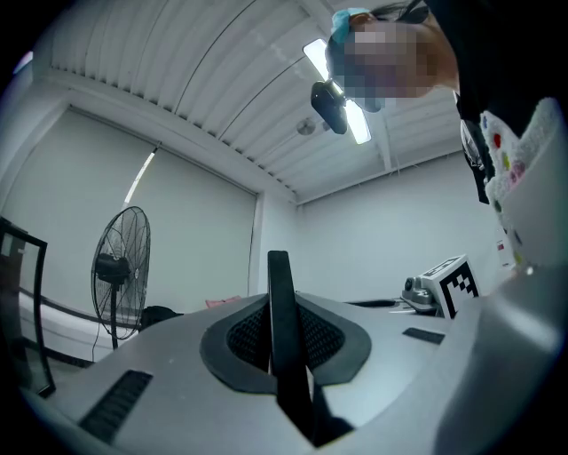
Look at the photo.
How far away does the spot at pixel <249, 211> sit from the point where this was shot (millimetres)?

2249 mm from the camera.

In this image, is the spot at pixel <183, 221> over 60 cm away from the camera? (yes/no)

Yes.

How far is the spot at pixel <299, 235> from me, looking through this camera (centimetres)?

Depth: 282.3 cm.

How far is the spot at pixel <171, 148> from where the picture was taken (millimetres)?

About 1373 mm from the camera.

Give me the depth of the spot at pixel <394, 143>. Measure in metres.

Close to 1.493 m.

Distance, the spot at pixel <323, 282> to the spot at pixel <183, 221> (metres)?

About 2.322 m.

